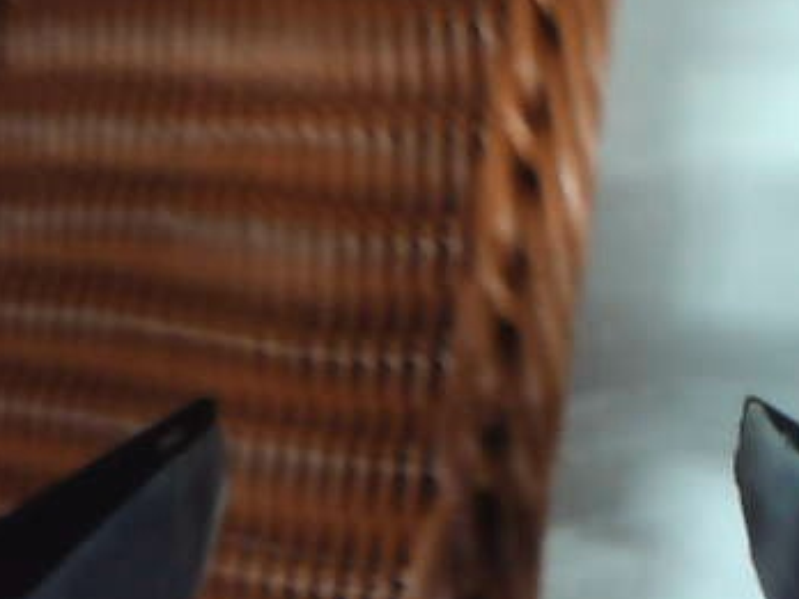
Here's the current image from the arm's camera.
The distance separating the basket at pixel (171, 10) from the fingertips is 6 inches.
